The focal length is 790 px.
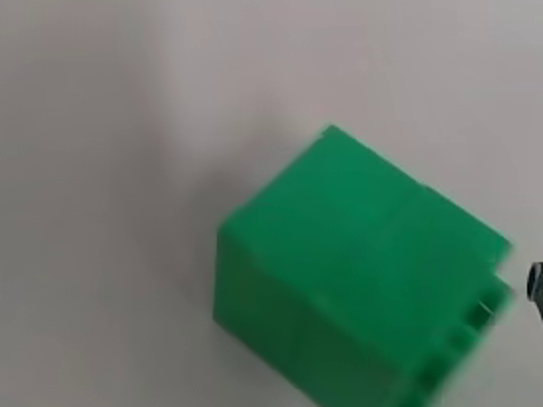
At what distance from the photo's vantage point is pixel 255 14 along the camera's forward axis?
201mm

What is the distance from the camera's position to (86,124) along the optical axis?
0.574 feet

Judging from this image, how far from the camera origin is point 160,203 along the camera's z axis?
163 mm

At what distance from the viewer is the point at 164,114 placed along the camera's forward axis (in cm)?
17.8

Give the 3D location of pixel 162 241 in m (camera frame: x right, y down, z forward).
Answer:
(-0.022, 0.008, 0.157)

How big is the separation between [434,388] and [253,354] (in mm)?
34

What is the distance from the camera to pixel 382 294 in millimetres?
120

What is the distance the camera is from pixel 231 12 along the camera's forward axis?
20.0 cm

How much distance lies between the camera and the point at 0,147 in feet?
0.554

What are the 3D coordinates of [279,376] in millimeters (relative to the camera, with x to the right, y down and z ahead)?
(1, 32, 143)

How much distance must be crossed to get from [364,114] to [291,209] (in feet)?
0.201

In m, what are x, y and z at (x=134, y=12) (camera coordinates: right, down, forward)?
(-0.035, -0.048, 0.198)

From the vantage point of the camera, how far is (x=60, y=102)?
0.585ft

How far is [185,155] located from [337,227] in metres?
0.055

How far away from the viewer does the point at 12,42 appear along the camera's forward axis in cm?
18.8

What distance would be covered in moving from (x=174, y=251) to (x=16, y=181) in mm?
38
